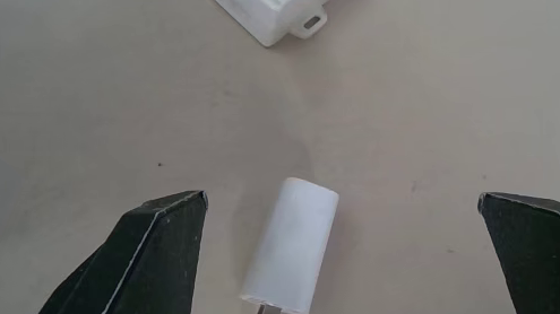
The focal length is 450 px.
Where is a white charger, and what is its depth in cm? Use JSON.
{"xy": [281, 281], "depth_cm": 16.5}
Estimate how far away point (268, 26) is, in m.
0.21
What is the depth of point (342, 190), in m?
0.21
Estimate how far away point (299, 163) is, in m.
0.21
